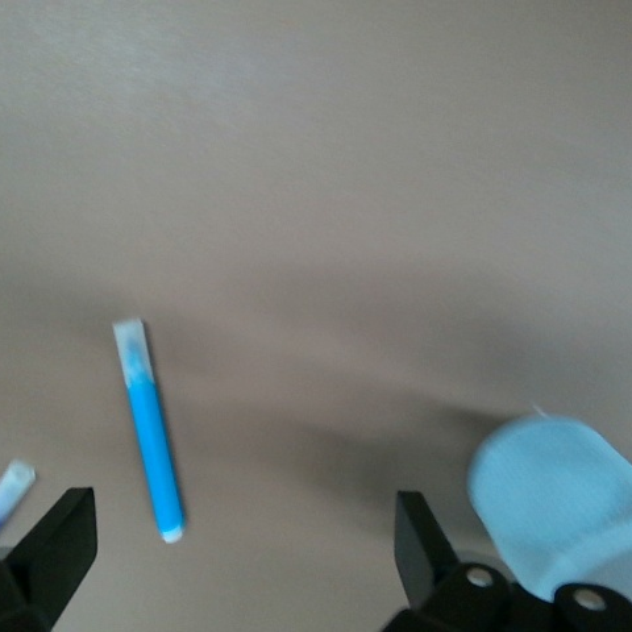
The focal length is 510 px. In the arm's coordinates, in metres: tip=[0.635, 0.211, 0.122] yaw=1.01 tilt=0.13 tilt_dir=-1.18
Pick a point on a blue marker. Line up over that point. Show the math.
Blue marker: at (131, 339)
Going straight down, the gripper lands at: (279, 377)
Error right in the picture ≈ -0.080 m
Error up in the picture ≈ 0.023 m
Picture right, in the arm's axes = (cos(yaw), sin(yaw)) = (cos(1.01), sin(1.01)) = (0.532, 0.847)
Picture up, in the arm's axes = (-sin(yaw), cos(yaw)) = (-0.847, 0.532)
Move = error right × picture right + error up × picture up = -0.080 × (0.532, 0.847) + 0.023 × (-0.847, 0.532) = (-0.062, -0.056) m
Goal = tip + move = (0.635, 0.211) + (-0.062, -0.056) = (0.573, 0.155) m
Distance to move = √((-0.062)² + (-0.056)²) = 0.084 m
Lined up already (within 0.02 m)? 0.084 ≥ 0.02, so no
